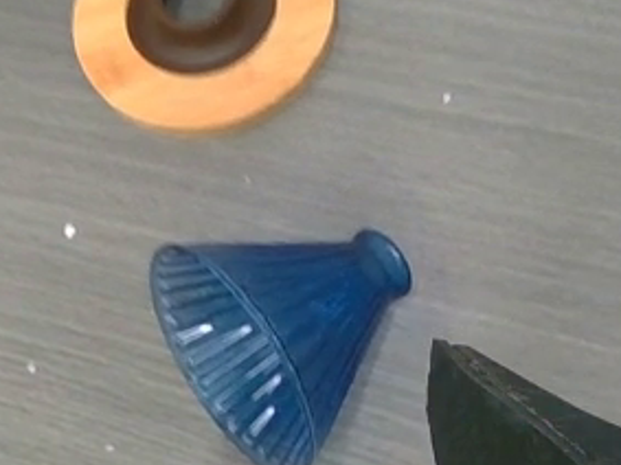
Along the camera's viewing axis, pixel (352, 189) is 36.7 cm out.
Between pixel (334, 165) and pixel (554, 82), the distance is 9.7 cm.
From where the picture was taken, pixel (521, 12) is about 38.6 cm away.
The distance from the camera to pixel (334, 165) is 37.1 cm.
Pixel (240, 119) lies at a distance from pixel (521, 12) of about 13.0 cm.
